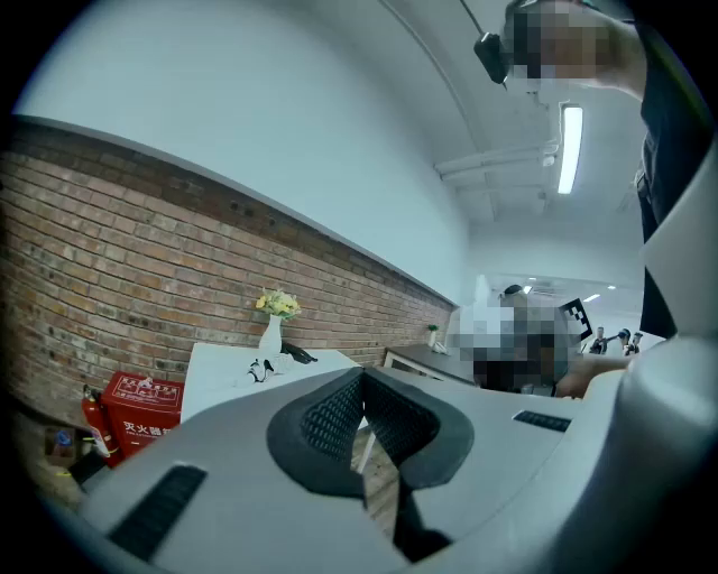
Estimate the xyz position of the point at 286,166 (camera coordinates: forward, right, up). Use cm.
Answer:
(62.2, -32.3, 52.8)

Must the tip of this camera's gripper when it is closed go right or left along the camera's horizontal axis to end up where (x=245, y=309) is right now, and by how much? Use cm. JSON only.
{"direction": "left", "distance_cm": 53.9}

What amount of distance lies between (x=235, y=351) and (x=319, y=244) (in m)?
0.69

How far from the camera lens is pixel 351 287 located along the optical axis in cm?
113.7

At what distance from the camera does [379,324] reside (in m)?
1.38

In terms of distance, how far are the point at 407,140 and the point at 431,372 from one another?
6.463 feet

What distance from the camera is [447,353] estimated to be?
61.94 inches

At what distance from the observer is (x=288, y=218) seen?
2.614ft

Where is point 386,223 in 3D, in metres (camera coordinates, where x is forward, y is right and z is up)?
(1.125, 0.183, 0.432)

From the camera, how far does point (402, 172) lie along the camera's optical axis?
1.21 m

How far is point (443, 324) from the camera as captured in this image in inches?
100.55

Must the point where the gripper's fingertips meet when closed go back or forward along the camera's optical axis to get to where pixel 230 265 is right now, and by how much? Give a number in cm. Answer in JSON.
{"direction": "forward", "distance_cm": 52.6}

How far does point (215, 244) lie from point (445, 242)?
2.21 m

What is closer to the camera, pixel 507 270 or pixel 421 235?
pixel 421 235

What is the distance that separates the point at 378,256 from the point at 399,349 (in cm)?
92.1

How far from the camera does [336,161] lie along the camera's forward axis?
0.79 m

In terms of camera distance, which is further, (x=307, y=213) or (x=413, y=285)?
(x=413, y=285)

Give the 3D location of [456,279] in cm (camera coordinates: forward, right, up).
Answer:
(238.0, 146.2, 9.4)

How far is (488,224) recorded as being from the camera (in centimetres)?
272.6

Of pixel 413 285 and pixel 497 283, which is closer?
pixel 413 285

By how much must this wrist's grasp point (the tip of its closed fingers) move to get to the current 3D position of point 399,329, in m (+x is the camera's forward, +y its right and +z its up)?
(1.503, 0.385, -0.372)

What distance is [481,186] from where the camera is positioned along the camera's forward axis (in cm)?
196.1

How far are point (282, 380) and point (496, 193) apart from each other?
11.537 feet

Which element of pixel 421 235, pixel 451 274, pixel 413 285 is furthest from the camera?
pixel 451 274

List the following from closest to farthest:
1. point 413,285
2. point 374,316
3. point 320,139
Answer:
point 320,139
point 374,316
point 413,285

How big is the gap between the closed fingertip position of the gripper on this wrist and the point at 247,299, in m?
0.79

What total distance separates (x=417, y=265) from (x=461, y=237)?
1.65 meters
